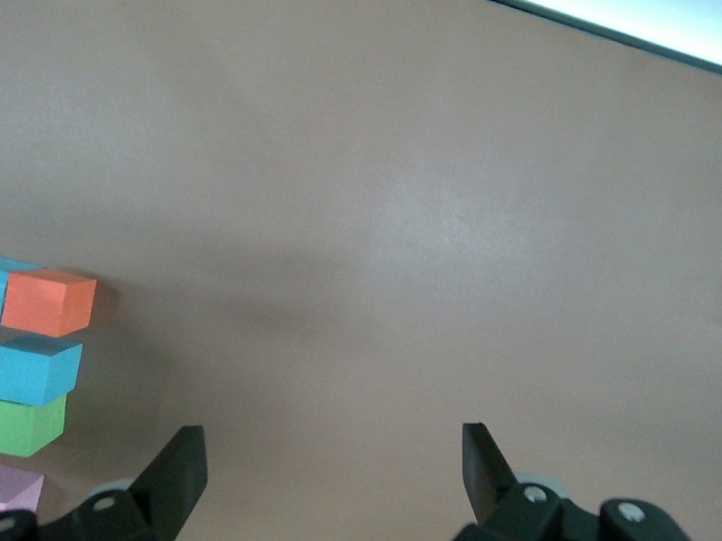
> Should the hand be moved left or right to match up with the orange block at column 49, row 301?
left
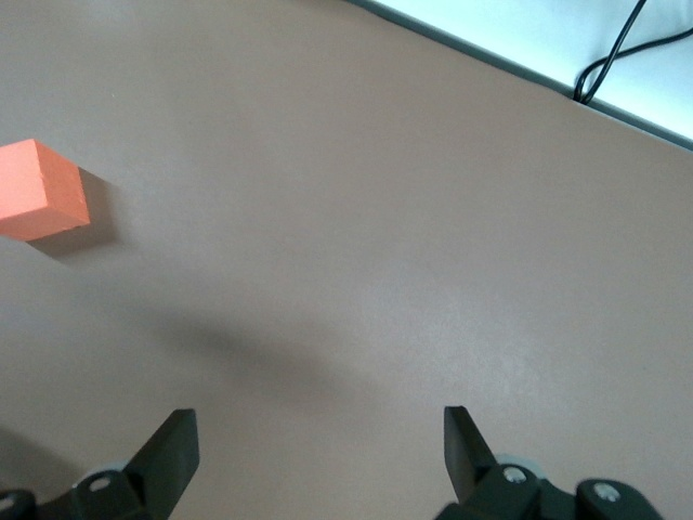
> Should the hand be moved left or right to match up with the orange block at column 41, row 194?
left
